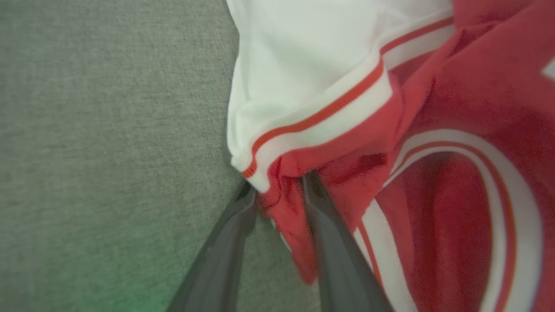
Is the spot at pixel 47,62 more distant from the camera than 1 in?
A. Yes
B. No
A
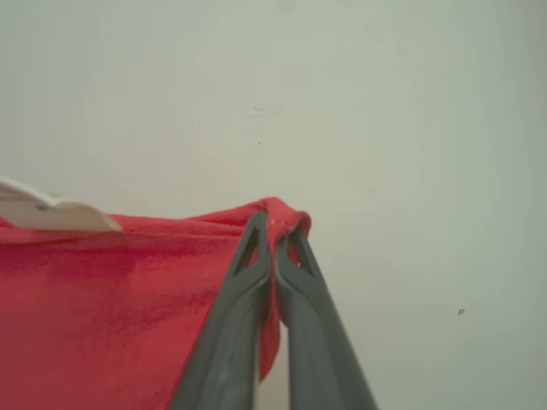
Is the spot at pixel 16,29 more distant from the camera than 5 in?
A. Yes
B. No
A
